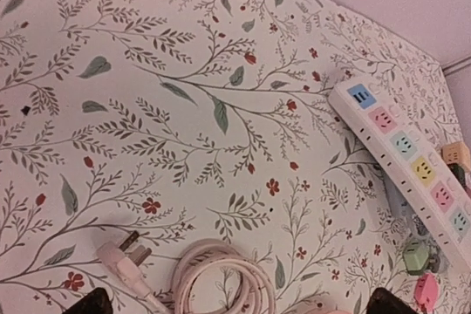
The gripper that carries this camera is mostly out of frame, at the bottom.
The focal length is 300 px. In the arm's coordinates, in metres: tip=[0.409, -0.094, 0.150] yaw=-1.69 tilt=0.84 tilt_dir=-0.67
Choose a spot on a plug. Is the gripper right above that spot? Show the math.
Plug: pixel (122, 265)
Where the gripper would land: (143, 264)
Error right in the image ≈ -0.020 m
Error up in the image ≈ 0.001 m
Image right, in the arm's axes = (cos(yaw), sin(yaw)) = (cos(-1.69), sin(-1.69)) = (-0.119, -0.993)
Image up, in the arm's axes = (-sin(yaw), cos(yaw)) = (0.993, -0.119)
Move = error right × image right + error up × image up = -0.020 × (-0.119, -0.993) + 0.001 × (0.993, -0.119) = (0.003, 0.020) m
Target = tip + move = (0.409, -0.094) + (0.003, 0.020) = (0.412, -0.074) m
Length of the move = √(0.003² + 0.020²) = 0.02022 m
Lined up (within 0.02 m)? 0.02022 ≥ 0.02, so no
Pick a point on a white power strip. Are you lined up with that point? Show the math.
White power strip: pixel (393, 139)
Where the gripper would land: (143, 264)
Error right in the image ≈ 0.281 m
Error up in the image ≈ 0.135 m
Image right, in the arm's axes = (cos(yaw), sin(yaw)) = (cos(-1.69), sin(-1.69)) = (-0.119, -0.993)
Image up, in the arm's axes = (-sin(yaw), cos(yaw)) = (0.993, -0.119)
Move = error right × image right + error up × image up = 0.281 × (-0.119, -0.993) + 0.135 × (0.993, -0.119) = (0.101, -0.295) m
Target = tip + move = (0.409, -0.094) + (0.101, -0.295) = (0.510, -0.389) m
Length of the move = √(0.101² + (-0.295)²) = 0.312 m
Lined up (within 0.02 m)? 0.312 ≥ 0.02, so no
